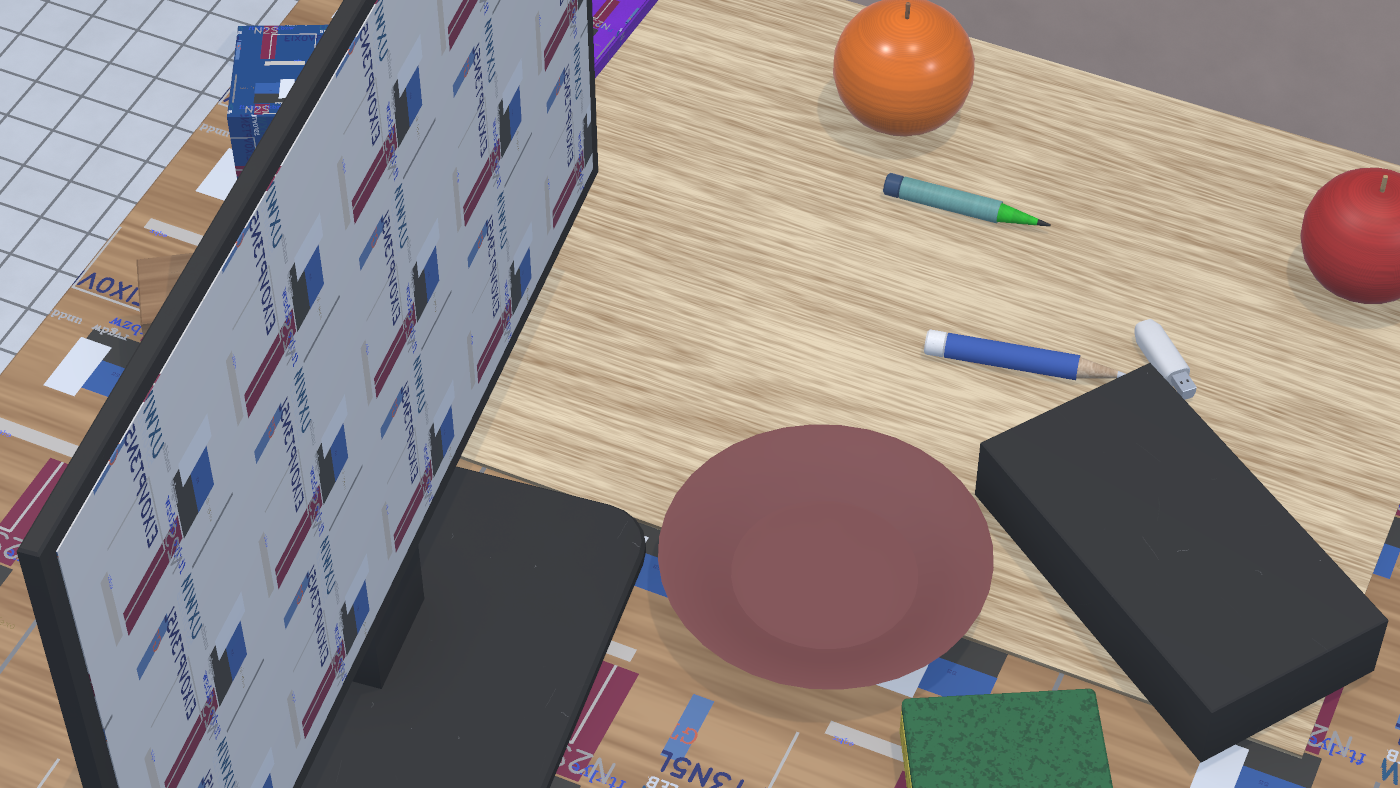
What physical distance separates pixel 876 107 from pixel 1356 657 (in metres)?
0.408

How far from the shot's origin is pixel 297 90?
1.088 meters

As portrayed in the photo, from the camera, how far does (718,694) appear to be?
1399mm

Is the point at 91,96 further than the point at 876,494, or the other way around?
the point at 91,96

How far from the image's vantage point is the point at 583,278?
157.0 cm

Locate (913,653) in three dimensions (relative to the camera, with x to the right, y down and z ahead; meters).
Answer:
(0.099, 0.121, 1.391)

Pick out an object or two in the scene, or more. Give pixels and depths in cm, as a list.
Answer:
- plug (1164, 356): 151.7 cm
- plate (825, 557): 144.4 cm

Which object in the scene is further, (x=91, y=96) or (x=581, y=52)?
(x=91, y=96)

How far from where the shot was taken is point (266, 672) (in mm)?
1191

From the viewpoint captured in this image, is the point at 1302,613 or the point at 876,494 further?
the point at 876,494

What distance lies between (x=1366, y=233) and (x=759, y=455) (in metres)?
0.329

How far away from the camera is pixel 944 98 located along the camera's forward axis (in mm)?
1598

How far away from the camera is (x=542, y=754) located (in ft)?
4.480

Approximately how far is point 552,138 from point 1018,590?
1.017 feet

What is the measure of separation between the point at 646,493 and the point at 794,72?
31.3 centimetres

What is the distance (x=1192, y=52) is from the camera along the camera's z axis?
1.993m

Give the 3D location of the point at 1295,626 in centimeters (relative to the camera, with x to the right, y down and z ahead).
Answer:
(27.2, 10.6, 137.1)

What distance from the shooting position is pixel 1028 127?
1644 mm
